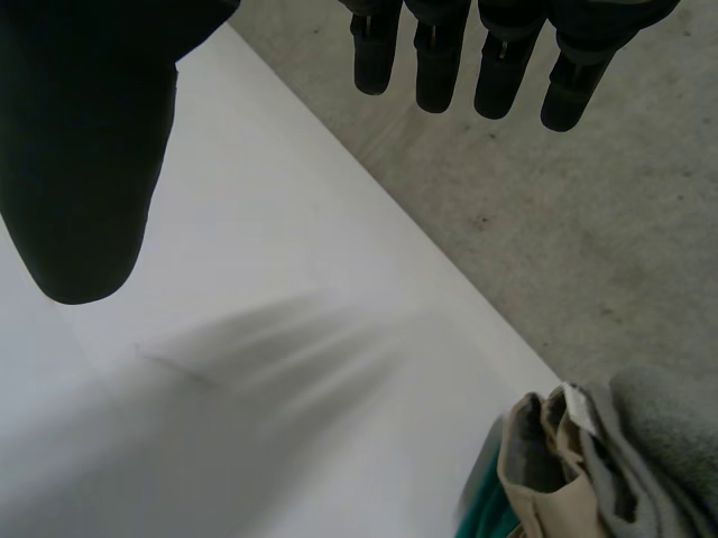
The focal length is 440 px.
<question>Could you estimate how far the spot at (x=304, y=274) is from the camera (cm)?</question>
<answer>35.9 cm</answer>
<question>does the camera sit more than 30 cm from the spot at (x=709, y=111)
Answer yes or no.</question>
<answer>Yes</answer>
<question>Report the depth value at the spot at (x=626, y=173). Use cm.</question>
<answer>55.0 cm</answer>
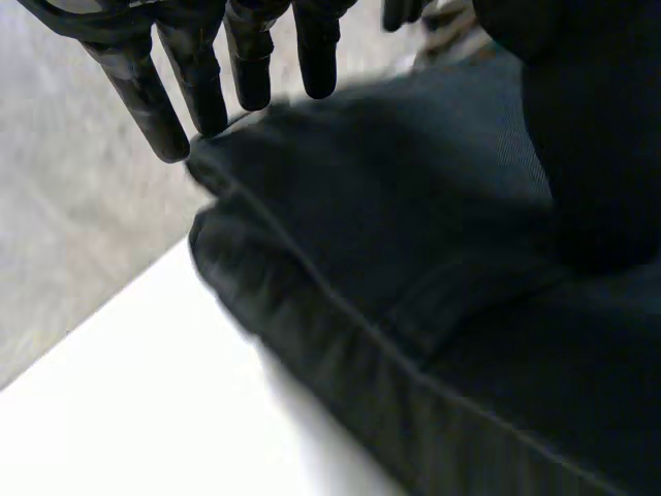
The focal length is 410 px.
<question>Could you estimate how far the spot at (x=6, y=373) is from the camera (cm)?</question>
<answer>48.8 cm</answer>
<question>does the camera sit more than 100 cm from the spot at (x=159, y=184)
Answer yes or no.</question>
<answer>No</answer>
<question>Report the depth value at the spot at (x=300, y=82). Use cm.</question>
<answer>69.8 cm</answer>
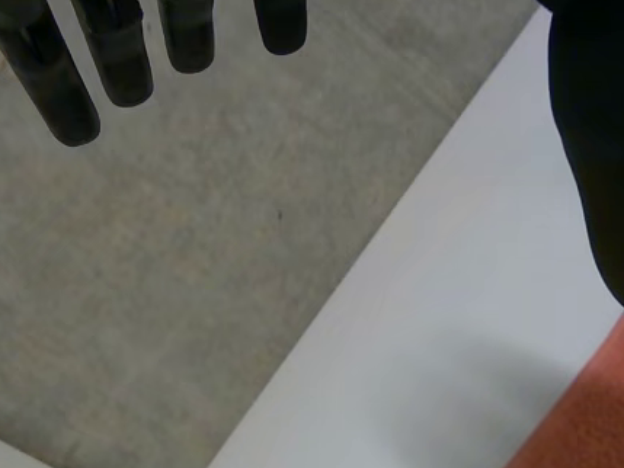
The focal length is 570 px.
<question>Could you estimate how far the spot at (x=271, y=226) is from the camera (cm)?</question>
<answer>62.2 cm</answer>
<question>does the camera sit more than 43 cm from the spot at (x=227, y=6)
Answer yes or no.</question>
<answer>Yes</answer>
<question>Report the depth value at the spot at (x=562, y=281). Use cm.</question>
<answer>34.5 cm</answer>
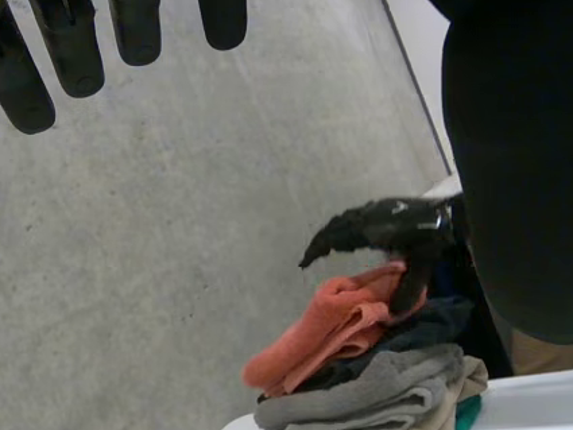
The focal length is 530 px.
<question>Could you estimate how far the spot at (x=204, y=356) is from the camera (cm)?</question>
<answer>95.5 cm</answer>
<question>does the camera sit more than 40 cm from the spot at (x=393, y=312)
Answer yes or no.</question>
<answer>Yes</answer>
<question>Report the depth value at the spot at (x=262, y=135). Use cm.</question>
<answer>137.4 cm</answer>
